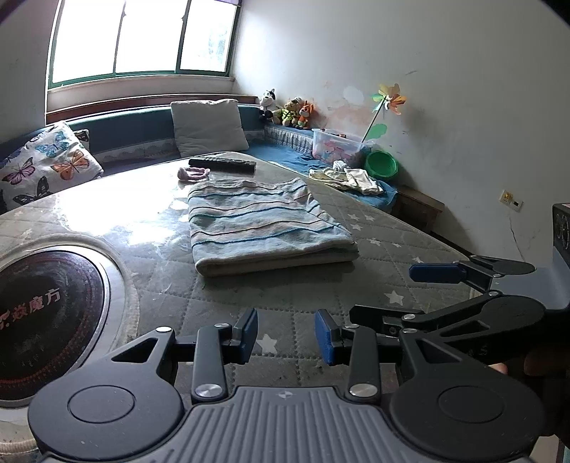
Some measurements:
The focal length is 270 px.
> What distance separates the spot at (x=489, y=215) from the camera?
145.0 cm.
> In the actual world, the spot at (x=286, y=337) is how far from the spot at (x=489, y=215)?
189.0 cm.
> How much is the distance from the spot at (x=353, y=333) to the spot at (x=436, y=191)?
193.1 cm.
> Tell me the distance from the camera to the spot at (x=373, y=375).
6.8 cm.
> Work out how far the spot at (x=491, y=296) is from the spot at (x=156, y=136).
203.2 cm.
